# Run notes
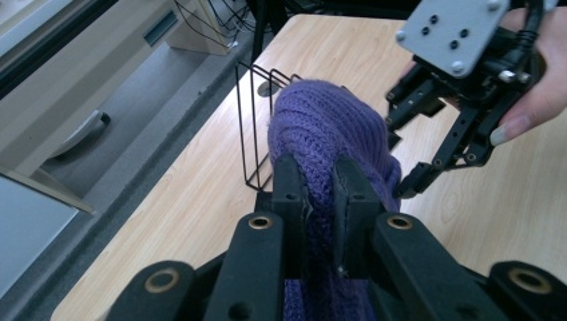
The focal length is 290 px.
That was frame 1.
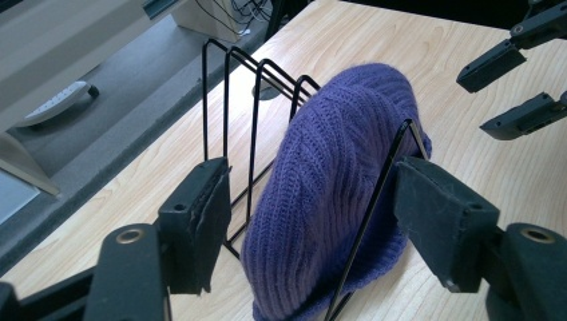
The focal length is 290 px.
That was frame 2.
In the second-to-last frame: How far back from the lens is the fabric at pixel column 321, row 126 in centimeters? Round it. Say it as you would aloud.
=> Twelve centimetres
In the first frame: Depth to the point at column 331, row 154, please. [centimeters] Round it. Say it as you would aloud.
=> Eleven centimetres
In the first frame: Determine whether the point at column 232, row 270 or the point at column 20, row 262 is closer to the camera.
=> The point at column 232, row 270
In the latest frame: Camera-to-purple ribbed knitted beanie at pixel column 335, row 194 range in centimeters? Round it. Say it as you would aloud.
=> Fifteen centimetres
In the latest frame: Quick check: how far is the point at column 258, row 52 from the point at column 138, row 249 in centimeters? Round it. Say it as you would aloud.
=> Forty-eight centimetres
